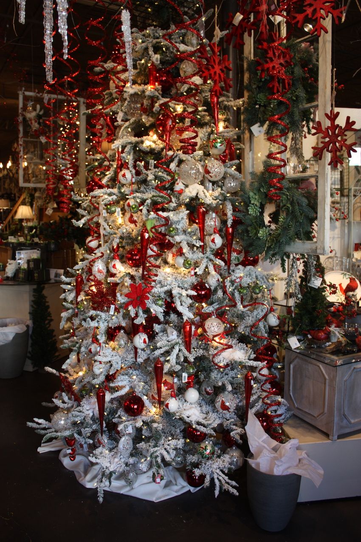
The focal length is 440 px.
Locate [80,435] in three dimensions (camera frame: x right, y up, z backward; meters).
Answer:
(-0.69, -1.13, -3.02)

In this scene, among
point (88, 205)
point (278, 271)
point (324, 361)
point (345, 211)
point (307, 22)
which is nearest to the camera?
point (324, 361)

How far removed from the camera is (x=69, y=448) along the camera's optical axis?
3.06 m

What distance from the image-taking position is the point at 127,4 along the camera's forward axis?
310 cm

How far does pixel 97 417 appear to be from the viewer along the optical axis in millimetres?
3021

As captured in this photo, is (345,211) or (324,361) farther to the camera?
(345,211)

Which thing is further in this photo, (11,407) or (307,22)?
(307,22)

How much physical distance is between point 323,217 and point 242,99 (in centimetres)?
109

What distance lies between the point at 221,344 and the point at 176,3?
2346 millimetres

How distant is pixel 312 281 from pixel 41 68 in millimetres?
6798

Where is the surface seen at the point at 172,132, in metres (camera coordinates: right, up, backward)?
(-0.06, 0.93, -2.95)

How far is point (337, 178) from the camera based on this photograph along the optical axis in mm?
6406

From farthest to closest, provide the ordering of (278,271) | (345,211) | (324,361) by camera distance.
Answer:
(345,211), (278,271), (324,361)

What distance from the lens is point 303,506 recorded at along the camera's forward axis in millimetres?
2545

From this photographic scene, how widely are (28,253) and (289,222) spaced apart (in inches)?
132

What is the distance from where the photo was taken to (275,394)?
2898 millimetres

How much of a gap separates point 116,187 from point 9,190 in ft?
34.0

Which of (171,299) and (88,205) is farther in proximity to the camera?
(88,205)

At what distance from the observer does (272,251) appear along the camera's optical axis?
2756 mm

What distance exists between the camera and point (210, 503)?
103 inches

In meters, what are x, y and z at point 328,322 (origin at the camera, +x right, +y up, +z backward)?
(0.97, -0.34, -2.87)

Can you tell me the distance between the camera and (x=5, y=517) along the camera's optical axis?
8.13 ft

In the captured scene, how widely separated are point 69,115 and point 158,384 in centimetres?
465
